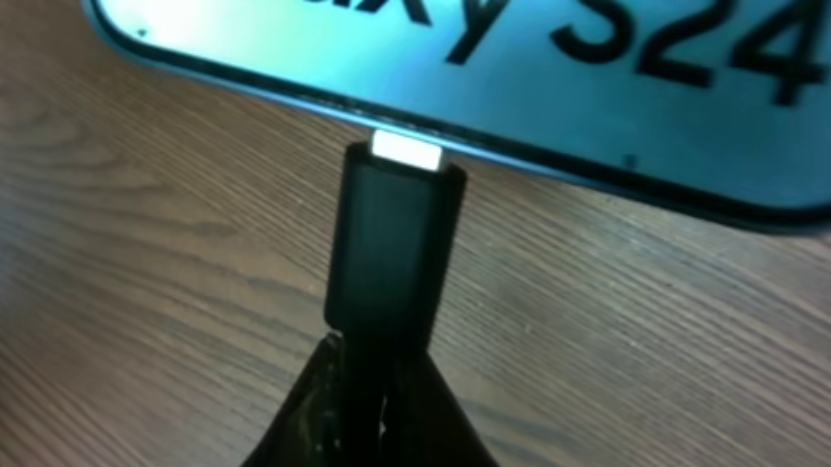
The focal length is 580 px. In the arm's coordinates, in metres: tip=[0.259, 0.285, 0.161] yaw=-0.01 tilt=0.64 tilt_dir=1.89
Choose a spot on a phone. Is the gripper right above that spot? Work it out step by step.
Phone: at (646, 16)
Where the gripper would land: (475, 300)
Gap right in the image ≈ 0.033 m
Gap up in the image ≈ 0.036 m
Image right, in the arm's axes = (cos(yaw), sin(yaw)) = (cos(-0.01), sin(-0.01)) = (1.000, -0.010)
Image up, in the arm's axes = (-sin(yaw), cos(yaw)) = (0.010, 1.000)
Move = gap right * image right + gap up * image up = 0.033 * (1.000, -0.010) + 0.036 * (0.010, 1.000) = (0.033, 0.036) m
New position = tip + move = (0.259, 0.285) + (0.033, 0.036) = (0.292, 0.321) m
Distance to move = sqrt(0.033^2 + 0.036^2) = 0.049 m
Lined up (within 0.02 m)? 0.049 >= 0.02, so no
